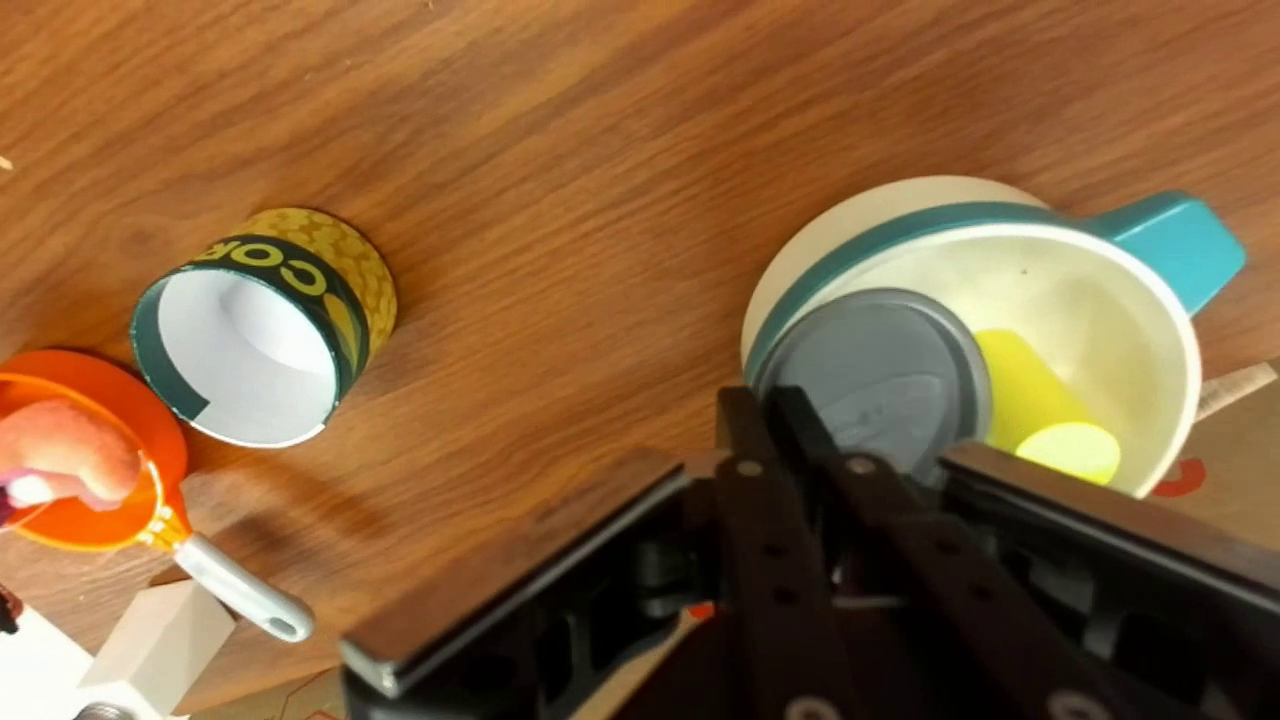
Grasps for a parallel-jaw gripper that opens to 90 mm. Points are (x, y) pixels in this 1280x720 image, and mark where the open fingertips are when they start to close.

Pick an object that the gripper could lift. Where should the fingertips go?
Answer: [[173, 226], [379, 404]]

